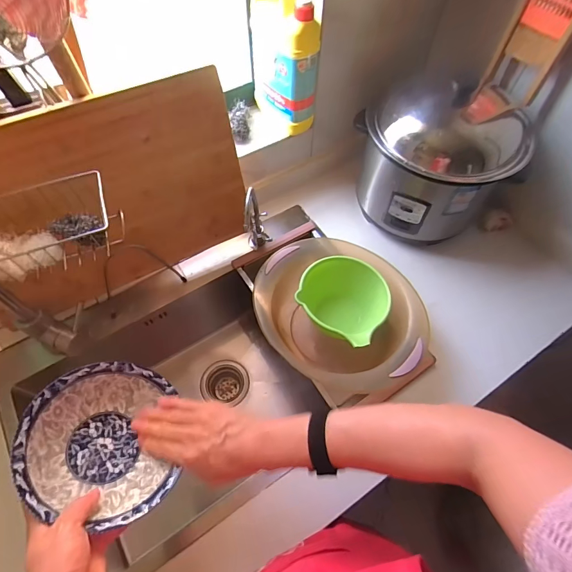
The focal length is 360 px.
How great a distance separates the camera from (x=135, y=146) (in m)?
0.54

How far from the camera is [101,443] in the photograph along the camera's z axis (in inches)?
17.78

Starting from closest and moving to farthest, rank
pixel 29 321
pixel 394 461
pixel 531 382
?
pixel 394 461, pixel 29 321, pixel 531 382

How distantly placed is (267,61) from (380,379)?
596 mm

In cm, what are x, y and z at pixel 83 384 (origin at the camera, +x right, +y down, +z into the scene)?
(-25.0, 12.1, 44.8)

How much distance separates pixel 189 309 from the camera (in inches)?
35.71

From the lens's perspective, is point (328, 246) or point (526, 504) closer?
point (526, 504)

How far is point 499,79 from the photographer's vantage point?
71.2 cm

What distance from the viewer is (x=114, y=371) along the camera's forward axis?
46.1cm

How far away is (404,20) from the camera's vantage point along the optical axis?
32.58 inches

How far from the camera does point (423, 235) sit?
740 mm

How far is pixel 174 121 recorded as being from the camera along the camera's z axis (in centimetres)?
53.8

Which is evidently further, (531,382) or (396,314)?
(531,382)

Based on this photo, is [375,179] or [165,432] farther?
[375,179]

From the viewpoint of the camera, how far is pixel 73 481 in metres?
0.42

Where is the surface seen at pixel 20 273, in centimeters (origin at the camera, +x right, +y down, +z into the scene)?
(-32.7, -1.5, 44.9)

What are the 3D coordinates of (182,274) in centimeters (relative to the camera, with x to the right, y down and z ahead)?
(-21.4, -2.5, 75.0)

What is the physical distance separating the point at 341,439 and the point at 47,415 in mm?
333

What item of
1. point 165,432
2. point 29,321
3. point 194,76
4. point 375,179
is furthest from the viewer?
point 375,179

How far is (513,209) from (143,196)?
814 millimetres

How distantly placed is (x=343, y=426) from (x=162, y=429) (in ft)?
0.75

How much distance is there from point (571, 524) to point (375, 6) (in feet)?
3.40

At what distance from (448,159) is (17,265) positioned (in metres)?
0.67
